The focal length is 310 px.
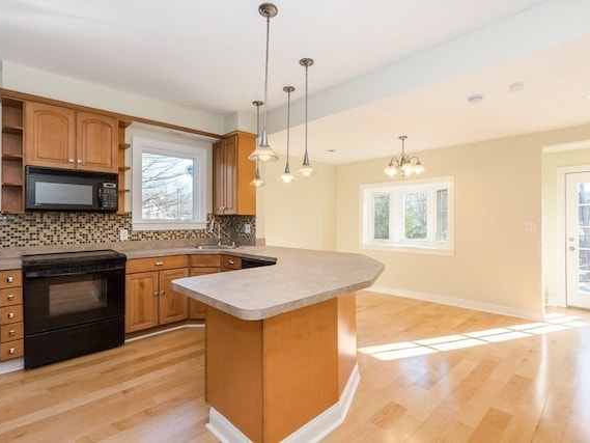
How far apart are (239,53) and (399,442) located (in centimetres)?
291

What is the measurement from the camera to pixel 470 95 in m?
2.63

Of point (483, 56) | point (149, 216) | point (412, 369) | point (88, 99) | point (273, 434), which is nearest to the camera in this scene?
point (273, 434)

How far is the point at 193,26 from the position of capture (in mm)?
2187

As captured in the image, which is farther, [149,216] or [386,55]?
[149,216]

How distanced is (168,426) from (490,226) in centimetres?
425

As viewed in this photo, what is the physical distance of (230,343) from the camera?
1739 millimetres

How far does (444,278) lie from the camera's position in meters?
4.56

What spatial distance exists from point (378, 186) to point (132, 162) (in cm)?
376

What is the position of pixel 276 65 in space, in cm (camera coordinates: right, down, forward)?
(-16, -135, 269)

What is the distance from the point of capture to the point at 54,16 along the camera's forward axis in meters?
2.11

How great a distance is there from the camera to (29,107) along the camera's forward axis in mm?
2779

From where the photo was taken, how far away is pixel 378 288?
533cm

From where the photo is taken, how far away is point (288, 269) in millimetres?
2179

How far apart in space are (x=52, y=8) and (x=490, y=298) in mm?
5272

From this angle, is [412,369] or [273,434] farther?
[412,369]

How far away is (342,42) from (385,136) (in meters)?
1.81

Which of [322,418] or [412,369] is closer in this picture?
[322,418]

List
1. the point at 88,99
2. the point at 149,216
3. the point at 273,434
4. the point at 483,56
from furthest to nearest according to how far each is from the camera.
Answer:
the point at 149,216 → the point at 88,99 → the point at 483,56 → the point at 273,434

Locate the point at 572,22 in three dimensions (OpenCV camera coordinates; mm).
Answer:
(1643, -1176, 1809)

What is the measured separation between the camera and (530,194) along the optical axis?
3.81 m

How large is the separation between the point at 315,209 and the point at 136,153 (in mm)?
3033

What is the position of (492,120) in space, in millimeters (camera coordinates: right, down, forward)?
(2121, -1082, 3307)
